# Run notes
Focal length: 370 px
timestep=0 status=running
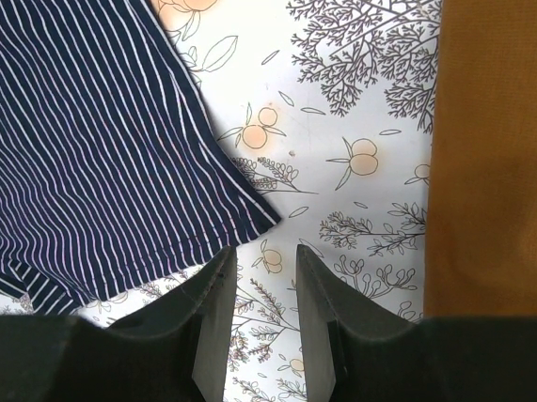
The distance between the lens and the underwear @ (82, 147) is 20 centimetres.
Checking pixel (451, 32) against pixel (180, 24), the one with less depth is pixel (451, 32).
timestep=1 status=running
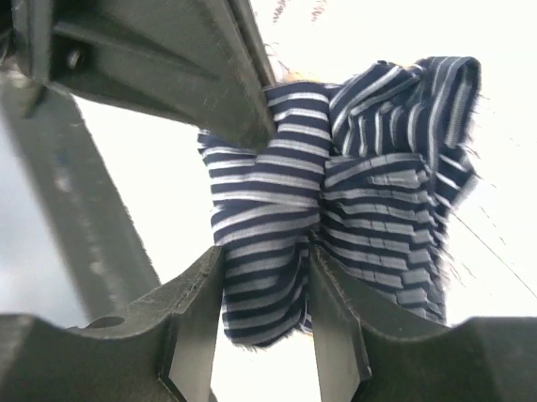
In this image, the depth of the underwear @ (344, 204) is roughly 13 centimetres.
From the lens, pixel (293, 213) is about 13 centimetres away.
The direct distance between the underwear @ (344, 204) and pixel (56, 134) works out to 27 centimetres.
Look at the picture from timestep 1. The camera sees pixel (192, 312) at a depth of 9 centimetres.
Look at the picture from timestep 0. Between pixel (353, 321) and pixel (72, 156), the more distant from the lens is pixel (72, 156).
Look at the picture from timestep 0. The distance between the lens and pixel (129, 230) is 21 centimetres.
